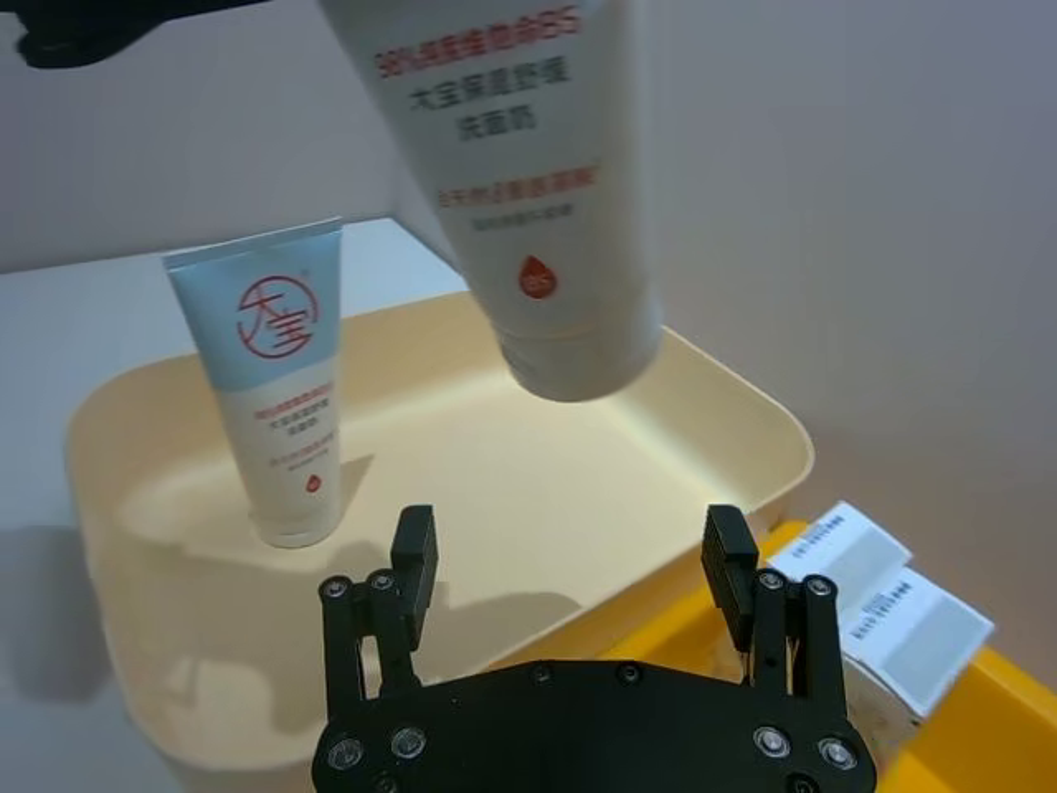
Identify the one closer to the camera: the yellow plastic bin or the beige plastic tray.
the yellow plastic bin
